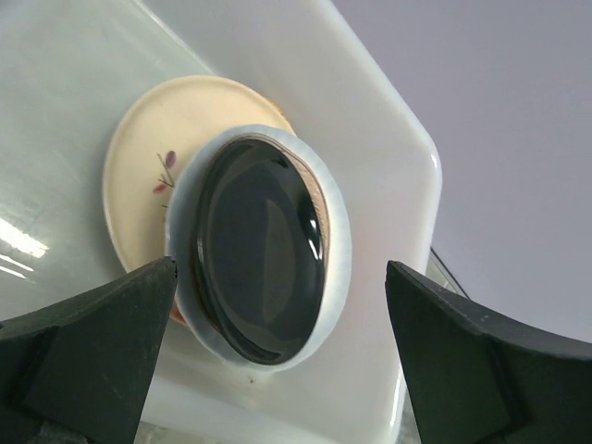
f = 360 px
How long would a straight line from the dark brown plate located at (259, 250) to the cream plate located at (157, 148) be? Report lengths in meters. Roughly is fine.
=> 0.11 m
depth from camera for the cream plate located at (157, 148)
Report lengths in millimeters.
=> 266 mm
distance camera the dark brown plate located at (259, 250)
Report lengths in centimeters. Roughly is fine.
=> 25 cm
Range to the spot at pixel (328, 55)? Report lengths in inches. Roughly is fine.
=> 12 in
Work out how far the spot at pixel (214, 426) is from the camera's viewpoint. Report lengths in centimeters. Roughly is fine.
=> 18 cm
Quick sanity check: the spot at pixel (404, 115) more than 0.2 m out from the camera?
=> yes
